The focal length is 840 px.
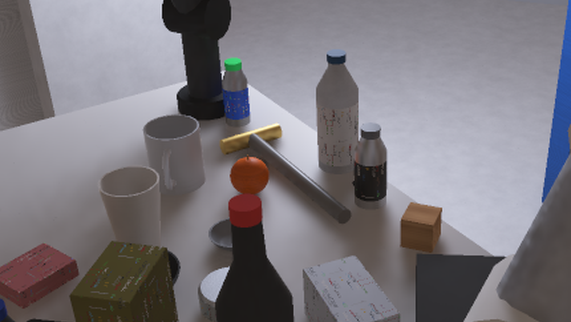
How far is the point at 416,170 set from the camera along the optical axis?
293.2 centimetres

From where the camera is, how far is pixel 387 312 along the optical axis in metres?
0.962

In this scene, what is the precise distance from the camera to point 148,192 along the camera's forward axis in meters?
1.155

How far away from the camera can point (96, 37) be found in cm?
274.1

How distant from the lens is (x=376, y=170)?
1254mm

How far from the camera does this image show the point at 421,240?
3.863 ft

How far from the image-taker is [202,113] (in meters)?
1.569

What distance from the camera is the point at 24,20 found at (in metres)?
2.728

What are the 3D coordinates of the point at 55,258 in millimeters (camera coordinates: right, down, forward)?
(-316, 135, 1173)

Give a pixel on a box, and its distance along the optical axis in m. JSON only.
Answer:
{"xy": [351, 314], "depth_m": 0.962}
